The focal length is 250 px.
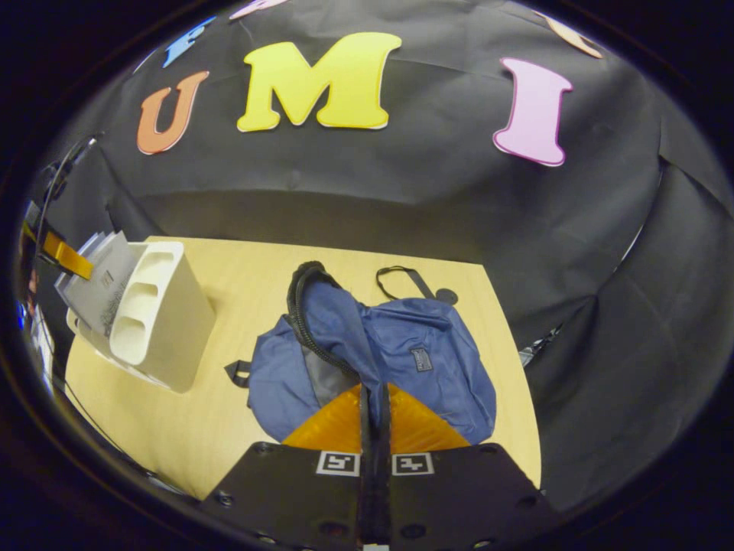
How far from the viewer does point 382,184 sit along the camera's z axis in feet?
1.761

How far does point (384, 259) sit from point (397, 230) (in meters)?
0.100

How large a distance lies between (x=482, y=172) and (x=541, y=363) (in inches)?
40.70

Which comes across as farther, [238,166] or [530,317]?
[530,317]

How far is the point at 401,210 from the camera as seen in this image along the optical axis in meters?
0.577

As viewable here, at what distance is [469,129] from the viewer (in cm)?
41.1

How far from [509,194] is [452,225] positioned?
6.75 inches

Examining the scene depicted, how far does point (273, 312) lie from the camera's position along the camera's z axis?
503 millimetres

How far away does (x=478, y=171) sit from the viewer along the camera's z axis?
47.4 centimetres

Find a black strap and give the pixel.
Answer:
(401, 279)

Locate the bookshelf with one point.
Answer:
(157, 321)

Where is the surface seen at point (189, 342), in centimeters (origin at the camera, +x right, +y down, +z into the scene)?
(-31.9, 12.4, 34.9)

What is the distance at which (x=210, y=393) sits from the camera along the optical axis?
325 millimetres

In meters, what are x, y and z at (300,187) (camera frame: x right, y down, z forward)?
(-0.161, -0.244, 0.565)

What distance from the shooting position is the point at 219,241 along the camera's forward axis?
2.372ft

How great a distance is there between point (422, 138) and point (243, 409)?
663 millimetres

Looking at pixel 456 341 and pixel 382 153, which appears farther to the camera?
pixel 382 153

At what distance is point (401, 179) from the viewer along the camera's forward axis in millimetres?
520

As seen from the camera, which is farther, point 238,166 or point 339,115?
point 238,166

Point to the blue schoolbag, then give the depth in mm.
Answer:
[425,360], 377 mm
